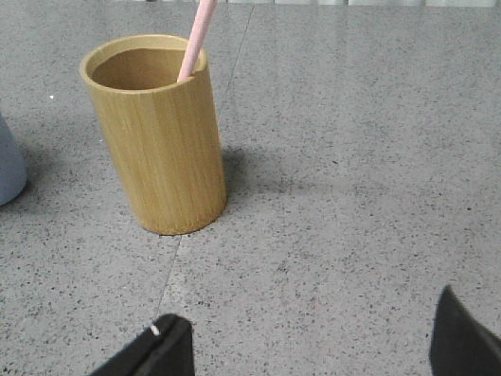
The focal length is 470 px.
- If I'm the end effector, what's the offset to the pink chopstick from my fingertips? No need to be exact. Spell it out.
- left by three inches, then up by three inches, then forward by eight inches
- Which way should I jog the tool to line it up with the blue cup, left or right?
- left
- Along the approach direction, how far is the blue cup past the fingertips? No need to be exact. Spell it out.
- eleven inches
